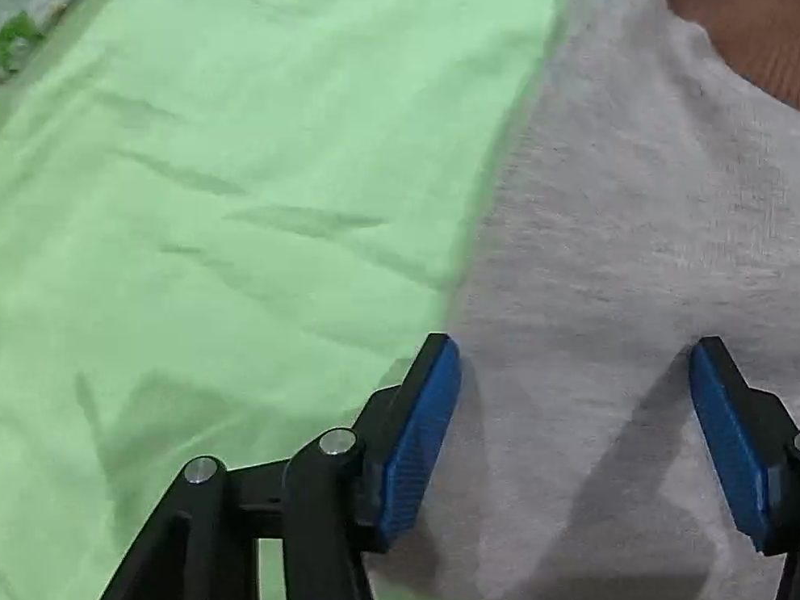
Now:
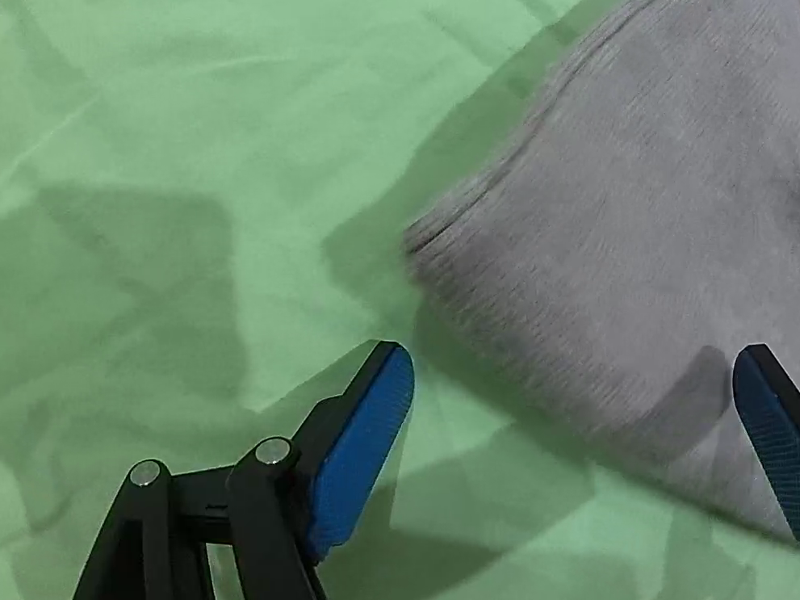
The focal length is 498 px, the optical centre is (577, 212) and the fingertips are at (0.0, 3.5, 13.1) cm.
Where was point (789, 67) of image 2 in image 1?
[684, 195]
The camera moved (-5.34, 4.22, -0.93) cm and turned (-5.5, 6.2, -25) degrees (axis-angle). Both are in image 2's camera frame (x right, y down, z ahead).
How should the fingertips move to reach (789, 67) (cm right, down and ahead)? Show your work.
Same point in image 1: (684, 195)
Lens distortion: too large to triangulate
Depth by eye ≈ 15.5 cm
Right of the camera ≈ 7.3 cm
Down from the camera ≈ -5.0 cm
Offset = (right, down, depth) - fingertips = (7.3, -5.0, 15.5) - (0.0, 3.5, 13.1) = (7.3, -8.5, 2.4) cm
Between the fingers? no
